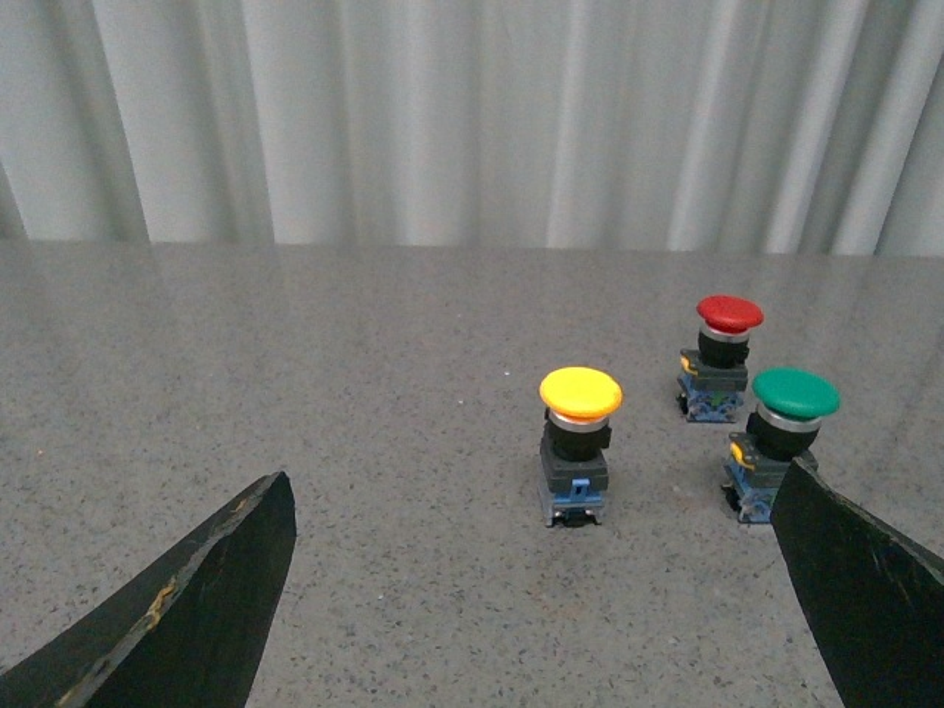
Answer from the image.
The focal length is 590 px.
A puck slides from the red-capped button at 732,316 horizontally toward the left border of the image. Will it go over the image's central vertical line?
Yes
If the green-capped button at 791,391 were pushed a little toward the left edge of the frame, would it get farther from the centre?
No
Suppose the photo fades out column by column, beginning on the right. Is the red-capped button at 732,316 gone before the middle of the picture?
Yes
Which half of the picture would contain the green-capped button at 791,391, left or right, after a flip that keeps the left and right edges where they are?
Right
